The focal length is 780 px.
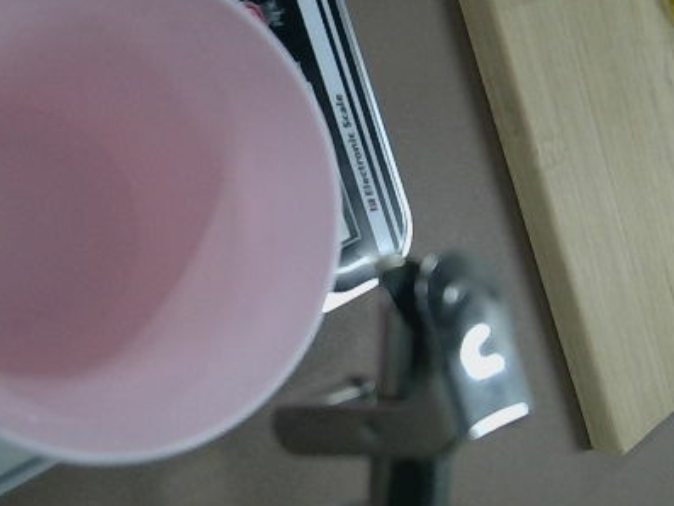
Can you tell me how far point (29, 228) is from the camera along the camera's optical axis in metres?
0.183

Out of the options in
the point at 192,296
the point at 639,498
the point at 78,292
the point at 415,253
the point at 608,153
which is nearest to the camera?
the point at 192,296

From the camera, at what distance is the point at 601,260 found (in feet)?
1.146

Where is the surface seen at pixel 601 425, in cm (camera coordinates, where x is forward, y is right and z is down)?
(35.7, 12.0, 7.8)

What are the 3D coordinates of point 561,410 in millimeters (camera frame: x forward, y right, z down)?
(357, 102, 72)

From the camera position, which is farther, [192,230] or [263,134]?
[192,230]

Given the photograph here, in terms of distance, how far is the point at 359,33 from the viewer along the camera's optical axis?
298mm

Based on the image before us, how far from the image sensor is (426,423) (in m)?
0.125

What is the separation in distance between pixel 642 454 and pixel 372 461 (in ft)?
0.971

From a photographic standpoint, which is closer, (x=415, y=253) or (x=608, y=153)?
(x=415, y=253)

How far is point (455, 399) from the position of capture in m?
0.124

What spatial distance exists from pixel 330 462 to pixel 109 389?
152mm

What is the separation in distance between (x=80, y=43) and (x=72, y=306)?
68mm

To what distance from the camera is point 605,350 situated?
13.76 inches

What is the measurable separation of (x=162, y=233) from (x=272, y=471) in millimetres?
123

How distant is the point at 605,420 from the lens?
1.163ft

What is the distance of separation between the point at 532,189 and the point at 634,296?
76 mm

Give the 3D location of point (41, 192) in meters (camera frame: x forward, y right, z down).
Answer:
(0.183, -0.069, -0.014)

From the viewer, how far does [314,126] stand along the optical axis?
0.447ft

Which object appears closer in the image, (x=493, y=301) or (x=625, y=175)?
(x=493, y=301)

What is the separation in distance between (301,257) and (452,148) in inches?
7.58

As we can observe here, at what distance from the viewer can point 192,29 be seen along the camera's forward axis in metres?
0.133

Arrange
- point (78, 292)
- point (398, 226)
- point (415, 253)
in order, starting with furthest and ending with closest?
point (415, 253) → point (398, 226) → point (78, 292)
